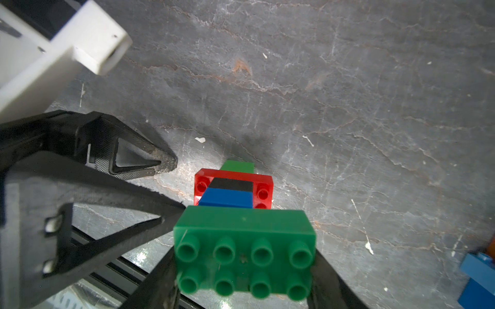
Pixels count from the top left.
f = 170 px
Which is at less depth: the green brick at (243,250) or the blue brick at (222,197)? the green brick
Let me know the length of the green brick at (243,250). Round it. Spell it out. six centimetres
